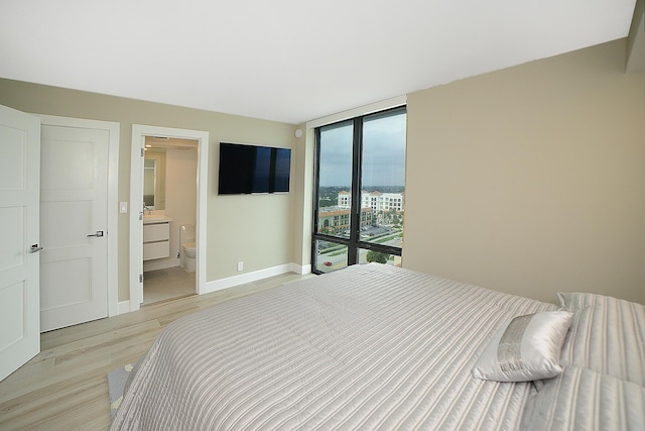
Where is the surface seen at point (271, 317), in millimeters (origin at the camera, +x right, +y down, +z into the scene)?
(-282, 563, 1609)

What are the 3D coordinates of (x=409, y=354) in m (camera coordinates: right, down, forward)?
(0.38, 0.61, 1.27)

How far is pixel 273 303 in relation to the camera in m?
1.81

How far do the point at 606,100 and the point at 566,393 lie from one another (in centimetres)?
217

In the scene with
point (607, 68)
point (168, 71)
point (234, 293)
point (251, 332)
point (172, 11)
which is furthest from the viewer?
point (234, 293)

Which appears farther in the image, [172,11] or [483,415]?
[172,11]

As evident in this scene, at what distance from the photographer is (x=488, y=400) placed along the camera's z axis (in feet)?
3.27

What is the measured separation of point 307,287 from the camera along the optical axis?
82.6 inches

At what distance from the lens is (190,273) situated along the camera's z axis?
16.1 ft

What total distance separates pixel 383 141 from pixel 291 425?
11.2ft

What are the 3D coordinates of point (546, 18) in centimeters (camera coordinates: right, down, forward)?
(135, -118, 175)

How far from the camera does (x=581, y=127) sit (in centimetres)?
213

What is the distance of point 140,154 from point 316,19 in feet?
8.81

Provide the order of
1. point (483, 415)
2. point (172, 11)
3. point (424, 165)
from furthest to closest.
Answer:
1. point (424, 165)
2. point (172, 11)
3. point (483, 415)

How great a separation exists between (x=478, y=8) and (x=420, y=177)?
1662 millimetres

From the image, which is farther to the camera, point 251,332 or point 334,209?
point 334,209

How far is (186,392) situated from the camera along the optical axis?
1.13m

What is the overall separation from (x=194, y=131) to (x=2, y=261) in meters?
2.25

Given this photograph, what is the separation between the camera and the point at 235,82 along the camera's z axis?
2.83 m

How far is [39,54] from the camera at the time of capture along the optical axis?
2.22 m

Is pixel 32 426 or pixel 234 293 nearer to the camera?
pixel 32 426

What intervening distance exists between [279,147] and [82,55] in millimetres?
2624

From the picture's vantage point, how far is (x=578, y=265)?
2152 mm
